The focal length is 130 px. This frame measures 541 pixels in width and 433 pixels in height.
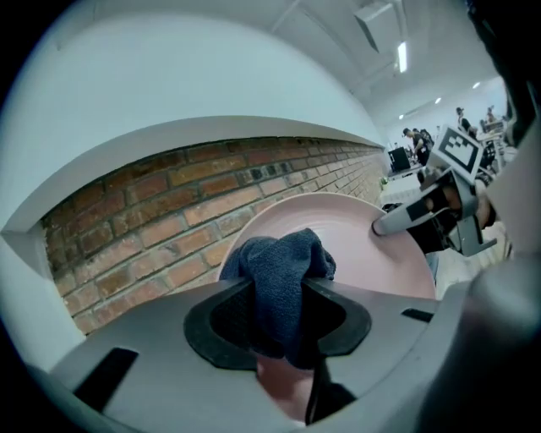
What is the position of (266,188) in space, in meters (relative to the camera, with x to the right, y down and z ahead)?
(-0.019, -0.092, 0.427)

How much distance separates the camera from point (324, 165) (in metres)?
0.66

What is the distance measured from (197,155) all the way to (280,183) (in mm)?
290

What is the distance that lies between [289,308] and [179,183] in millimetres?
362

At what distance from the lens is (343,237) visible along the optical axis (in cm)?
16.2

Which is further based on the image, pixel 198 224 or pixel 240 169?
pixel 240 169

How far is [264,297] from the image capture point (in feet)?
0.24

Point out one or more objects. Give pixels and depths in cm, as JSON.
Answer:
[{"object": "pink plate", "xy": [354, 246], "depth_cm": 15.6}, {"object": "bunched dark blue cloth", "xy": [283, 280], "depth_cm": 7.3}]

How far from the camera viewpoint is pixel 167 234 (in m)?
0.26

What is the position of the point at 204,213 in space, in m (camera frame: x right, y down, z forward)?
(-0.179, -0.005, 0.311)

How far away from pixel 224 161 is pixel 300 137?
17.09 inches

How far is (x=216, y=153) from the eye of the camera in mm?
352

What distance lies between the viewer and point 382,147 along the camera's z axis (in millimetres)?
2360

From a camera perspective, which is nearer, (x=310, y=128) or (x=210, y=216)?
(x=210, y=216)

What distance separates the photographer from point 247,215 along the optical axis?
0.37 m

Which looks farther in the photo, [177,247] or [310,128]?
[310,128]

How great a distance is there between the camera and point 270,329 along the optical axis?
7.3cm

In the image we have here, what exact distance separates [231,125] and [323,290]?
1.176ft
